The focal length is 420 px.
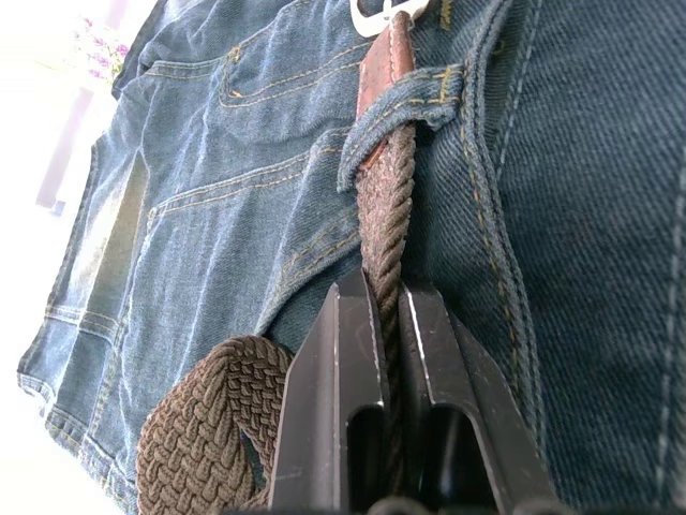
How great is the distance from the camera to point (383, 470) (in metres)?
0.061

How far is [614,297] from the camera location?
0.074m

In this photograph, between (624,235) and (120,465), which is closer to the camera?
(624,235)

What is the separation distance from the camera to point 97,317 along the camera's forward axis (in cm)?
27.8

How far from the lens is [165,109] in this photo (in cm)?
28.3

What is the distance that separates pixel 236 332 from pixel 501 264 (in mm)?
110

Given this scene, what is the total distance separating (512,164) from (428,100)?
0.023 metres

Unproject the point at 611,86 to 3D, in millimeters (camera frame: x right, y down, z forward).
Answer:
(54, -34, 83)

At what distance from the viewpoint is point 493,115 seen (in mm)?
96

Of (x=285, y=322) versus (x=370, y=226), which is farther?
(x=285, y=322)

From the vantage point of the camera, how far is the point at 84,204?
0.406m

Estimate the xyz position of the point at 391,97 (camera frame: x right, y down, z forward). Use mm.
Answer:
(10, -34, 91)

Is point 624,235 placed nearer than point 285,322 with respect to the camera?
Yes

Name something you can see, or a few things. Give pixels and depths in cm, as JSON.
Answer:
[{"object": "braided belt", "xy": [388, 204], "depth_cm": 8.6}]

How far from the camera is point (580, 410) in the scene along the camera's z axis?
0.075 meters

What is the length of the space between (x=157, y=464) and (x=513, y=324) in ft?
0.313

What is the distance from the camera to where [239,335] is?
0.159m

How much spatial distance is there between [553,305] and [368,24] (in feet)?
0.353
